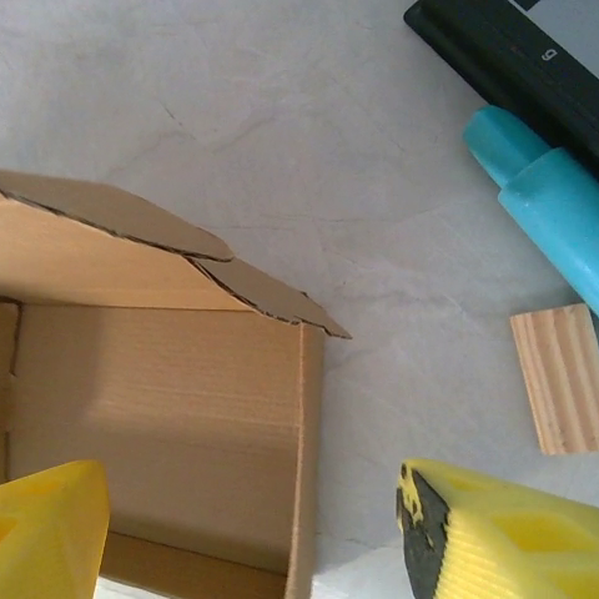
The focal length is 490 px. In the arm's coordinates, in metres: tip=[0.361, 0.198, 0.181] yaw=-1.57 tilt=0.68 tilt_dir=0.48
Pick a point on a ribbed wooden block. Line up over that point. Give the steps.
Ribbed wooden block: at (568, 389)
Going straight down, the gripper lands at: (365, 411)
Error right in the picture ≈ 0.085 m
Error up in the picture ≈ 0.012 m
Picture right, in the arm's axes = (cos(yaw), sin(yaw)) = (cos(-1.57), sin(-1.57)) = (0.001, -1.000)
Picture up, in the arm's axes = (-sin(yaw), cos(yaw)) = (1.000, 0.001)
Move = error right * picture right + error up * picture up = 0.085 * (0.001, -1.000) + 0.012 * (1.000, 0.001) = (0.012, -0.085) m
New position = tip + move = (0.361, 0.198) + (0.012, -0.085) = (0.373, 0.113) m
Distance to move = sqrt(0.012^2 + (-0.085)^2) = 0.086 m
Lined up before moving (within 0.02 m)? 0.086 >= 0.02, so no
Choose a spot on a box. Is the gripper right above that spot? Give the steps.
Box: at (127, 346)
Going straight down, the gripper lands at: (365, 411)
Error right in the picture ≈ -0.142 m
Error up in the picture ≈ 0.037 m
Picture right, in the arm's axes = (cos(yaw), sin(yaw)) = (cos(-1.57), sin(-1.57)) = (0.001, -1.000)
Picture up, in the arm's axes = (-sin(yaw), cos(yaw)) = (1.000, 0.001)
Move = error right * picture right + error up * picture up = -0.142 * (0.001, -1.000) + 0.037 * (1.000, 0.001) = (0.037, 0.142) m
New position = tip + move = (0.361, 0.198) + (0.037, 0.142) = (0.398, 0.340) m
Distance to move = sqrt(0.037^2 + 0.142^2) = 0.147 m
Lined up (within 0.02 m)? 0.147 >= 0.02, so no
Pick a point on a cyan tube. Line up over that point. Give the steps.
Cyan tube: at (582, 230)
Going straight down, the gripper lands at: (365, 411)
Error right in the picture ≈ 0.091 m
Error up in the picture ≈ 0.075 m
Picture right, in the arm's axes = (cos(yaw), sin(yaw)) = (cos(-1.57), sin(-1.57)) = (0.001, -1.000)
Picture up, in the arm's axes = (-sin(yaw), cos(yaw)) = (1.000, 0.001)
Move = error right * picture right + error up * picture up = 0.091 * (0.001, -1.000) + 0.075 * (1.000, 0.001) = (0.075, -0.091) m
New position = tip + move = (0.361, 0.198) + (0.075, -0.091) = (0.436, 0.107) m
Distance to move = sqrt(0.075^2 + (-0.091)^2) = 0.118 m
Lined up before moving (within 0.02 m)? 0.118 >= 0.02, so no
